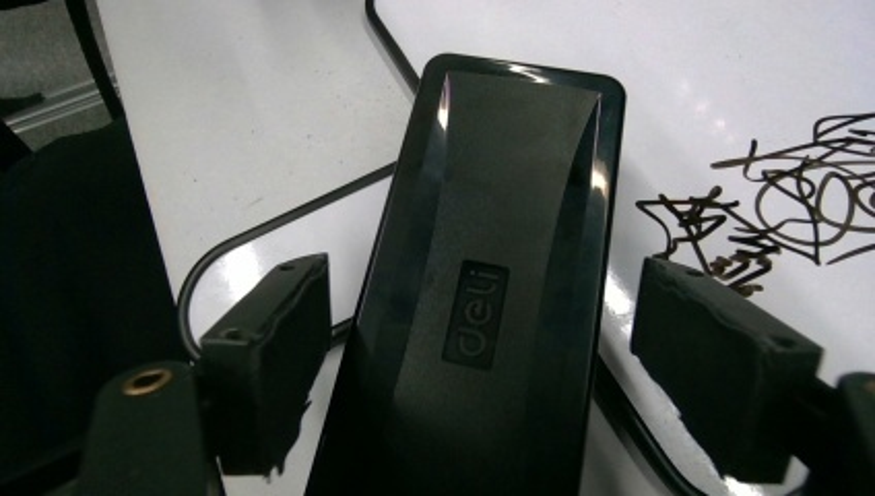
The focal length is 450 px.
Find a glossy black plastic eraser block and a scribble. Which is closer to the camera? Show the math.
Glossy black plastic eraser block: pixel (457, 418), depth ≈ 8.3 cm
Scribble: pixel (816, 176), depth ≈ 12.9 cm
Comparison: 8.3 < 12.9
Closer: glossy black plastic eraser block
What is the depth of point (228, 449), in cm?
6.4
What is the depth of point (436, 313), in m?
0.090
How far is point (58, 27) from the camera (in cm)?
109.3
